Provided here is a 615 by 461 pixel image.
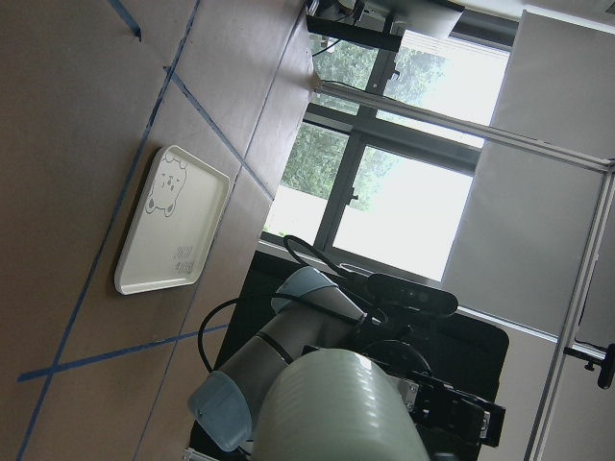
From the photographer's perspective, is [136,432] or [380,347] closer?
[380,347]

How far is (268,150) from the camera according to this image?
1.14m

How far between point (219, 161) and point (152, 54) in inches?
12.66

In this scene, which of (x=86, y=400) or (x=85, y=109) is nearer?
(x=85, y=109)

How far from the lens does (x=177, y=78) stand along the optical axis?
0.60 meters

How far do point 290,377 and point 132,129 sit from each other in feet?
1.54

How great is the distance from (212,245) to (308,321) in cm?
50.2

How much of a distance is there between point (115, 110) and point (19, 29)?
151 millimetres

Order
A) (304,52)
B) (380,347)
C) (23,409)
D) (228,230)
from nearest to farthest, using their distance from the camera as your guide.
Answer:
(380,347), (23,409), (228,230), (304,52)

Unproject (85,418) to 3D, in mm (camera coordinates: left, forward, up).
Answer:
(324, 648, -269)

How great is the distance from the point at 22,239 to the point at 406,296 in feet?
1.20

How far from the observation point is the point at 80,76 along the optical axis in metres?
0.43

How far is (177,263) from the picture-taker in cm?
79.3

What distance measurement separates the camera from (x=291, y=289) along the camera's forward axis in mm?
552

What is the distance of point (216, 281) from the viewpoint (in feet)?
3.50

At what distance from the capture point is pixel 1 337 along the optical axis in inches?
17.04

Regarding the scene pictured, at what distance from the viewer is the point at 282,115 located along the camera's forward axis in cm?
116.0

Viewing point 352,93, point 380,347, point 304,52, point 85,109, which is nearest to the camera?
point 380,347

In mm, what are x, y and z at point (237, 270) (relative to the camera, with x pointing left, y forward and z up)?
(191, 1219, -102)

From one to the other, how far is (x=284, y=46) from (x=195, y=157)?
0.42 metres

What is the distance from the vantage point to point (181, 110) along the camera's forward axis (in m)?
0.64

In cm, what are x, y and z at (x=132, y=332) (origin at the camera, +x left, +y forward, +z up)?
(27.8, 70.8, -15.8)

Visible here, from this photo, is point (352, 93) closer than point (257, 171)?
No
